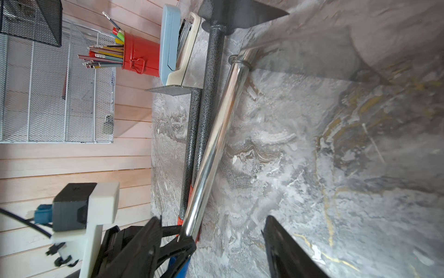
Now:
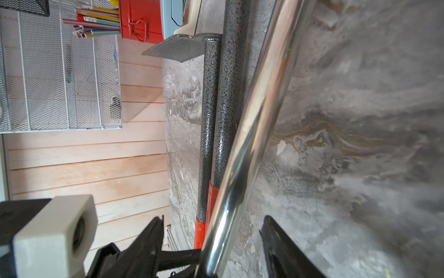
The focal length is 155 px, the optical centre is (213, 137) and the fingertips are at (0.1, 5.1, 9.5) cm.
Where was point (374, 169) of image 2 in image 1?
[269, 169]
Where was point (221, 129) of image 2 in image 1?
[200, 147]
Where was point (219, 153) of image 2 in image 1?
[197, 164]
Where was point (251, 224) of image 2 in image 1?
[218, 213]
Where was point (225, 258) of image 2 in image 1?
[197, 224]
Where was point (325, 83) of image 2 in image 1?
[252, 125]
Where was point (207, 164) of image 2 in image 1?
[189, 172]
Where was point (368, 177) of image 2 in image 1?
[267, 173]
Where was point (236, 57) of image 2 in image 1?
[210, 104]
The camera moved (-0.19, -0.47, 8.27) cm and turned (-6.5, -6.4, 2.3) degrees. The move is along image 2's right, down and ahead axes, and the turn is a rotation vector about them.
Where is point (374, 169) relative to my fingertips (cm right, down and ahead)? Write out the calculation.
Match in image 1: (269, 169)
Lens distortion: small
Corrected for the turn = (269, 169) rotated by (6.5, 6.4, -2.3) degrees = (289, 149)
Parallax in x = 289 − 374 = -85 px
Pixels from centre = 289 − 213 = 76 px
Depth = (focal length × move right − pixels from centre × move ahead) / parallax = (155 × (-0.19) − 76 × 8.27) / (-85) = (-29.45 − 628.52) / (-85) = -657.97 / (-85) = 7.7 cm
Right of the camera = (x − centre x) × depth / focal length = (374 − 213) × 7.7 / 155 = 8.0 cm
Down from the camera = (y − centre y) × depth / focal length = (169 − 137) × 7.7 / 155 = 1.6 cm
Offset = (right, down, depth) − fingertips = (8.0, 1.6, 7.7) − (0.1, 5.1, 9.5) = (7.9, -3.5, -1.8) cm
If I closed now, would that point be between the fingertips? no
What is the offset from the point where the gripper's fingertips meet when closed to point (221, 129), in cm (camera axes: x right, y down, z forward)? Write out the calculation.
Match in image 1: (200, 147)
Lens distortion: small
Corrected for the turn = (200, 147) rotated by (6.5, 6.4, -2.3) degrees = (217, 130)
Parallax in x = 217 − 221 = -4 px, too small to triangulate
Depth by eye ≈ 15.6 cm
Right of the camera = (x − centre x) × depth / focal length = (221 − 213) × 15.6 / 155 = 0.8 cm
Down from the camera = (y − centre y) × depth / focal length = (129 − 137) × 15.6 / 155 = -0.8 cm
Offset = (right, down, depth) − fingertips = (0.8, -0.8, 15.6) − (0.1, 5.1, 9.5) = (0.7, -5.9, 6.1) cm
If I closed now, would that point be between the fingertips? no
